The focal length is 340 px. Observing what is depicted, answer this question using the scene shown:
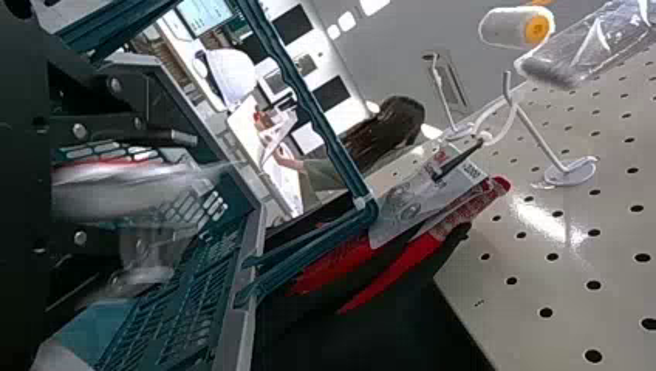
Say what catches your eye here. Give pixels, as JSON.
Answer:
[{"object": "basket wall", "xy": [181, 291]}, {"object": "white-and-red tube", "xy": [127, 189]}]

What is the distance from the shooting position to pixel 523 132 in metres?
0.333
